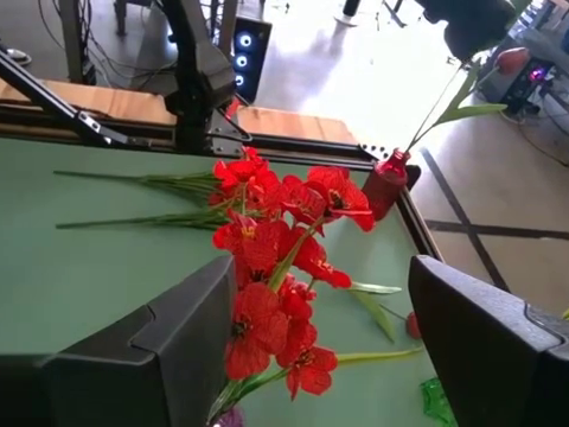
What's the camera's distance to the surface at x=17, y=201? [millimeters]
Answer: 514 millimeters
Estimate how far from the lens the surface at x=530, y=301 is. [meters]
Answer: 1.821 meters
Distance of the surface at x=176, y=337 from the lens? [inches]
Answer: 2.5 inches
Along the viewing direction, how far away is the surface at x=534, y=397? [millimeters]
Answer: 60 millimeters
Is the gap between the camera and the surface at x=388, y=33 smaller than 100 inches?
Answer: no
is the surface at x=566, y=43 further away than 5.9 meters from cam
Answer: no
